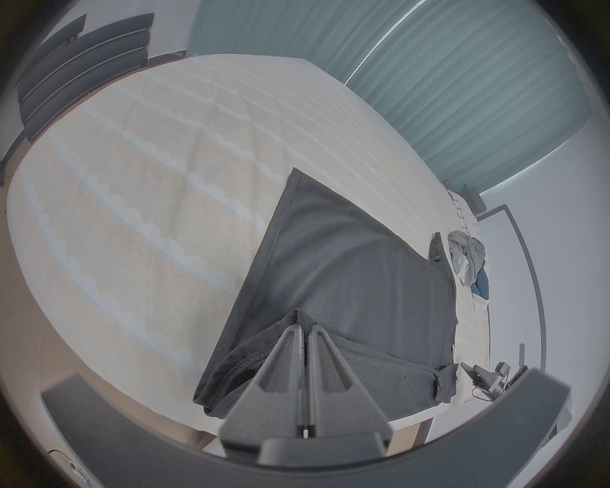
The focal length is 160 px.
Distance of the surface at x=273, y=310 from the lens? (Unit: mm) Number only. 153
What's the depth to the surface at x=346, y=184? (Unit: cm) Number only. 30.1
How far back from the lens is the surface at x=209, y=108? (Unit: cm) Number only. 20.8
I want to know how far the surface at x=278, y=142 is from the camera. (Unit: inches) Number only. 9.9
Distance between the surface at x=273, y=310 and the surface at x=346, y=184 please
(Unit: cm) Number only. 25.8
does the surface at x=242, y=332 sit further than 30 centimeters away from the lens No.
